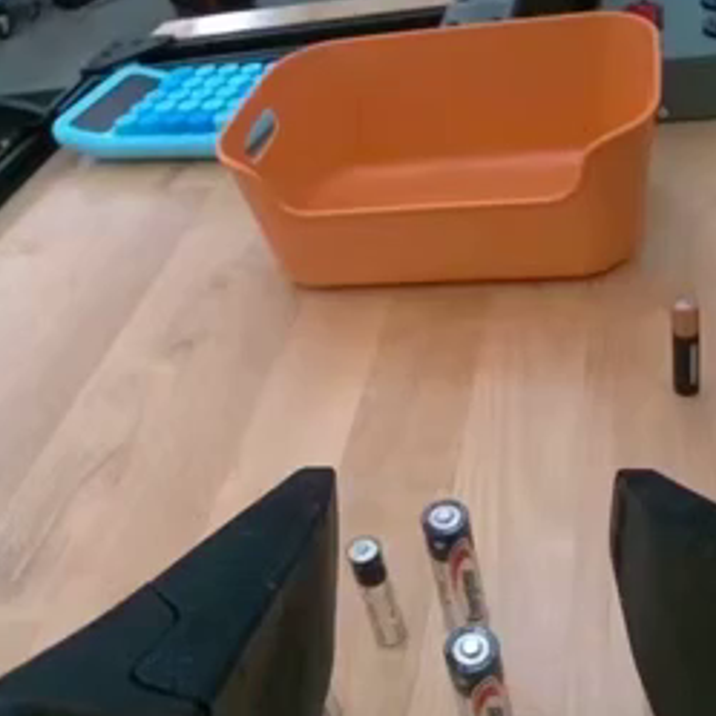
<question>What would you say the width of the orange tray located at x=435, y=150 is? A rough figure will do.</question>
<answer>about 20 cm</answer>
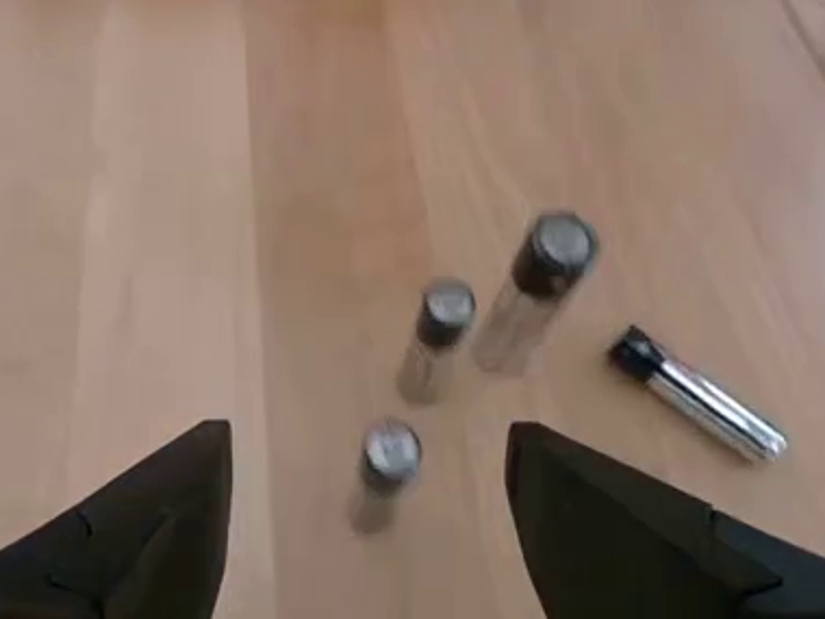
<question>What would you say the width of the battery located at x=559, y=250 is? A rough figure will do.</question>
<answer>about 1 cm</answer>
